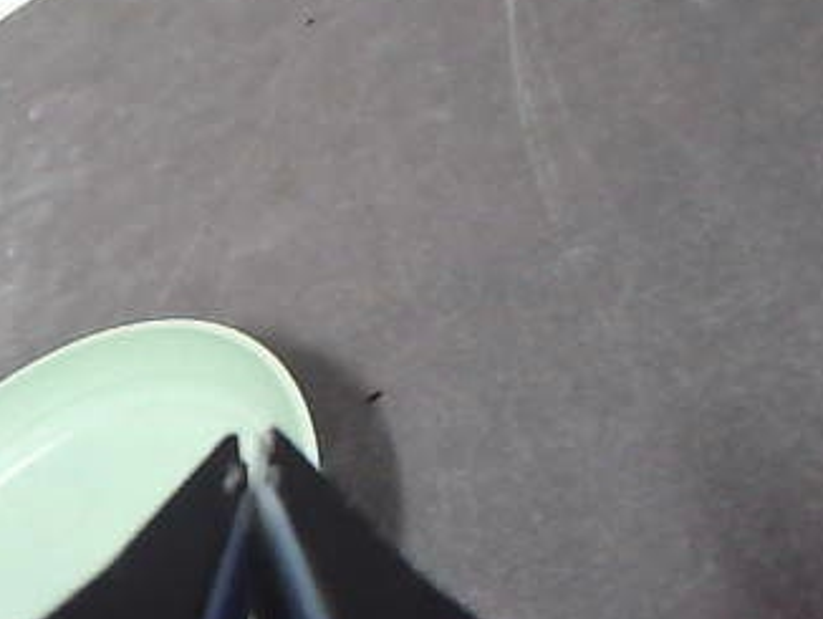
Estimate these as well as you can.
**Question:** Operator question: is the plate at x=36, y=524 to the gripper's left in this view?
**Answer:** Yes.

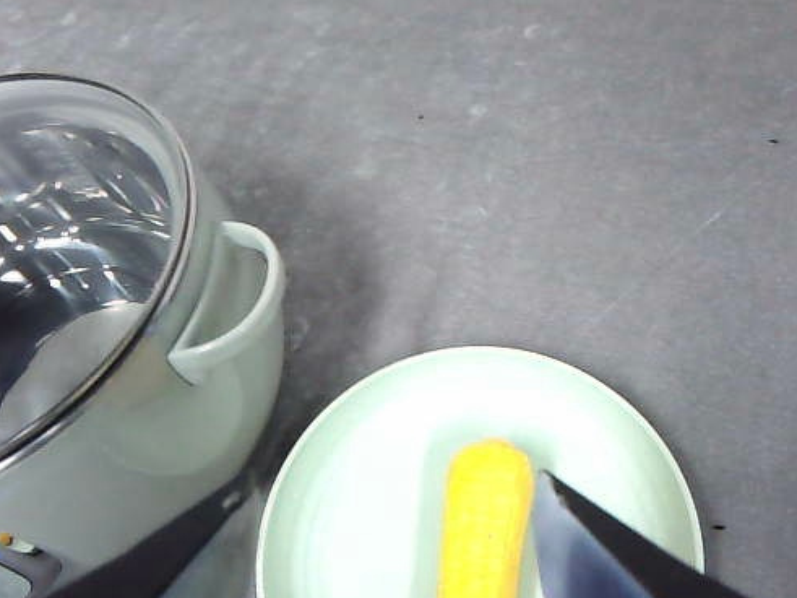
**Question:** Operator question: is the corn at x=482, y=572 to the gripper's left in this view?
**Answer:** No.

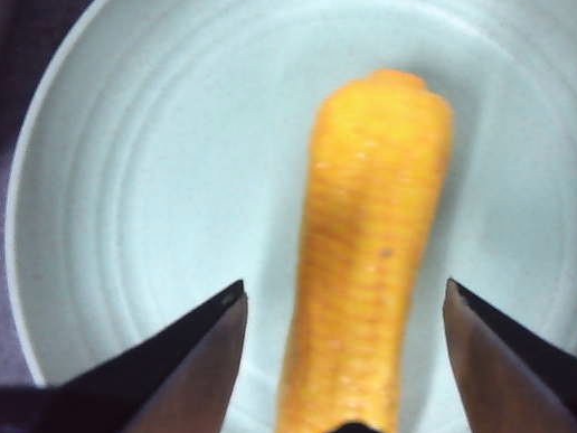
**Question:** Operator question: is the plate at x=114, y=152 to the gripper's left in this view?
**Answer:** Yes.

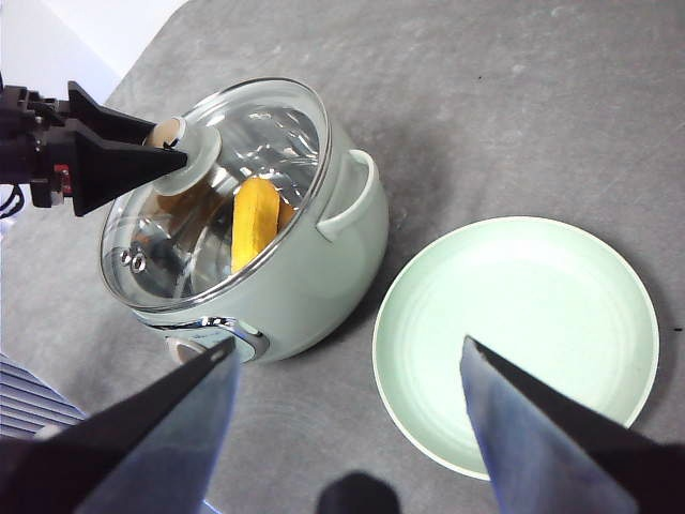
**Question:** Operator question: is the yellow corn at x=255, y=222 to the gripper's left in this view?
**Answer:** Yes.

